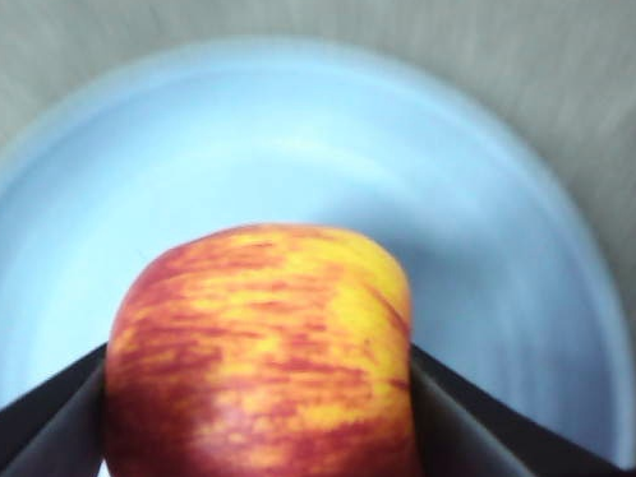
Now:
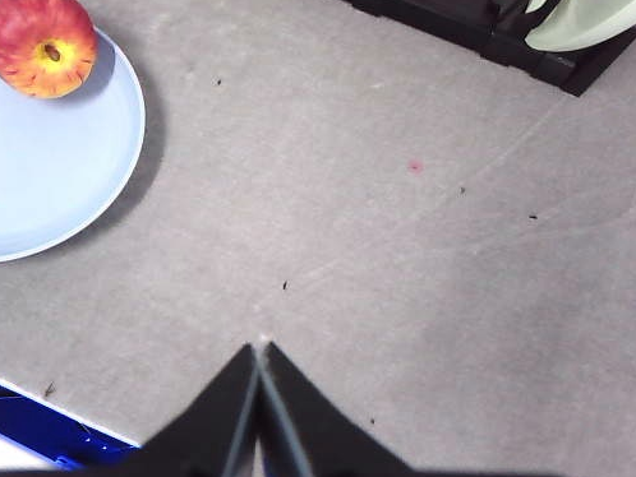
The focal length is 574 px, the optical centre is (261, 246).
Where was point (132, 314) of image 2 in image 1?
out of view
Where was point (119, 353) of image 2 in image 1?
out of view
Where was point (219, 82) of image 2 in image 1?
out of view
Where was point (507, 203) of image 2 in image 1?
out of view
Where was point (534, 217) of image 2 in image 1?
out of view
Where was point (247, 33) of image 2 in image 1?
out of view
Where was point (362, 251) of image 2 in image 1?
out of view
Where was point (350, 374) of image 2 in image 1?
out of view
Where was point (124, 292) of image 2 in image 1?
out of view
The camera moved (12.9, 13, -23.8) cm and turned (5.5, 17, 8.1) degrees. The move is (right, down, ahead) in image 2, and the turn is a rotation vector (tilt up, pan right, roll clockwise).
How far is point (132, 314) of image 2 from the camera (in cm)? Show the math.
In image 1: out of view, so can't triangulate
Estimated depth ≈ 37.9 cm
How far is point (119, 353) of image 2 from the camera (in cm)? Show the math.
In image 1: out of view, so can't triangulate
Estimated depth ≈ 37.1 cm
